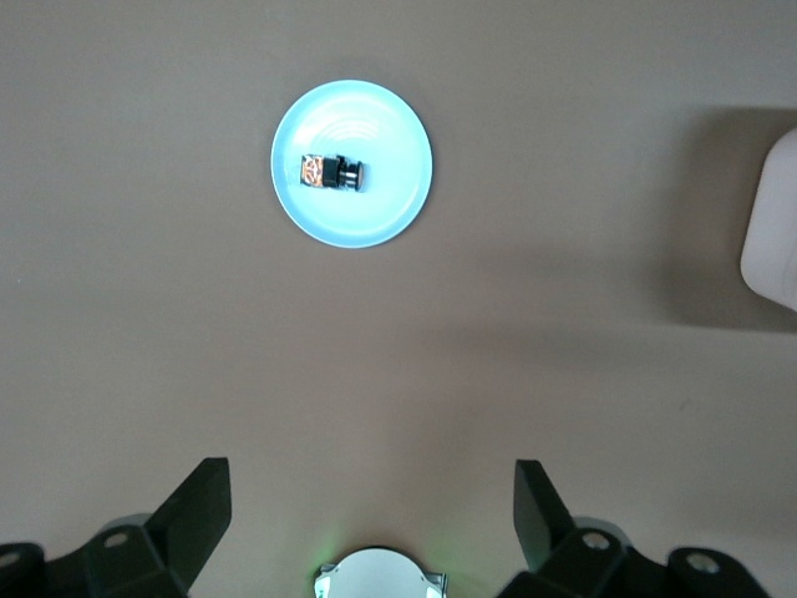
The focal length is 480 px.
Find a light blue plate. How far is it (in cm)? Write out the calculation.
Location: (358, 121)
Opposite edges: (351, 81), (351, 247)
Size in the image = 247 − 81 = 166 px
Actual size ≈ 18.4 cm
Distance = focal length × actual size / size in the image = 480 × 18.4 / 166 = 53.2 cm
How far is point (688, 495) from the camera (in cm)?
65.9
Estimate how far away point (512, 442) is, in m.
0.650
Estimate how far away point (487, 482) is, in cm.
66.7
